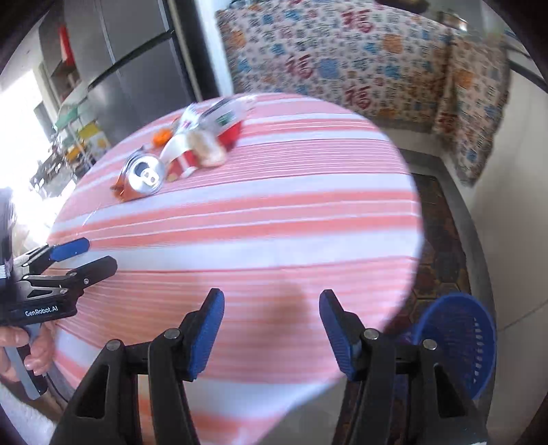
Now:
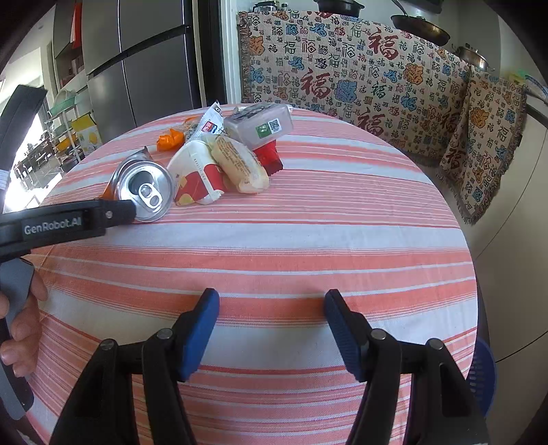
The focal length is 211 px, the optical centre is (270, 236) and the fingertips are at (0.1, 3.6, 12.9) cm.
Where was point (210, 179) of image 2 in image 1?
[187, 160]
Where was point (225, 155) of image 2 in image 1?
[197, 142]
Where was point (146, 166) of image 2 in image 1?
[145, 158]
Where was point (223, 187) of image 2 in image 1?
[197, 164]
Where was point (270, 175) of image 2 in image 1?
[228, 152]
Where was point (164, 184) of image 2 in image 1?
[159, 169]
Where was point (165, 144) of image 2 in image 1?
[159, 141]
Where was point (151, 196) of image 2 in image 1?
[150, 177]
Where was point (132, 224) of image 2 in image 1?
[136, 199]
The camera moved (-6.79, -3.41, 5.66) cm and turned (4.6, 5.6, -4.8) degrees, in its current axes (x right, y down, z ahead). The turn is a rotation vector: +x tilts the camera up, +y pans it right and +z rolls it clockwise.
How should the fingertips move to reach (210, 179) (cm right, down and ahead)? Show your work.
In image 1: (187, 160)
Lens distortion: too large to triangulate
Depth ≈ 15.6 cm
Right of the camera ≈ -4.7 cm
Down from the camera ≈ -4.5 cm
From the fingertips = (right, down, depth) − fingertips = (-4.7, -4.5, 15.6) − (0.1, 3.6, 12.9) = (-4.8, -8.1, 2.7) cm
Between the fingers? no
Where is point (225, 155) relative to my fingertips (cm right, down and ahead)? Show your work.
In image 1: (197, 142)
Lens distortion: too large to triangulate
Depth ≈ 14.7 cm
Right of the camera ≈ -3.4 cm
Down from the camera ≈ -6.1 cm
From the fingertips = (right, down, depth) − fingertips = (-3.4, -6.1, 14.7) − (0.1, 3.6, 12.9) = (-3.5, -9.7, 1.8) cm
Between the fingers? no
